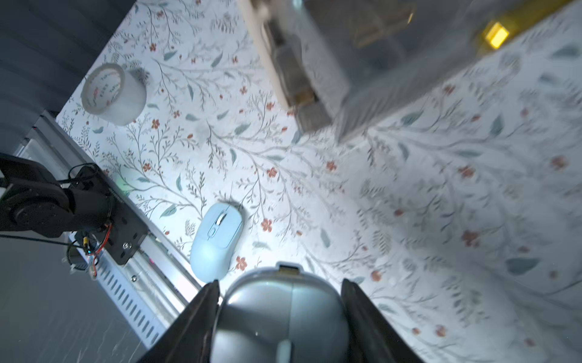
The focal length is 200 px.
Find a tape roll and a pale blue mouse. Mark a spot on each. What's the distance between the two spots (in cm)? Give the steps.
Tape roll: pixel (113, 93), depth ≈ 38.4 cm
Pale blue mouse: pixel (217, 241), depth ≈ 27.6 cm
Gap in the image plane ≈ 32.5 cm
Depth gap = 38.4 - 27.6 = 10.8 cm
Straight-line distance = √(gap in the image plane² + depth gap²) = √(32.5² + 10.8²) = 34.2 cm
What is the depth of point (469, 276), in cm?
23.2
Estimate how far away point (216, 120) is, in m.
0.35
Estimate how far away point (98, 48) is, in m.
0.47
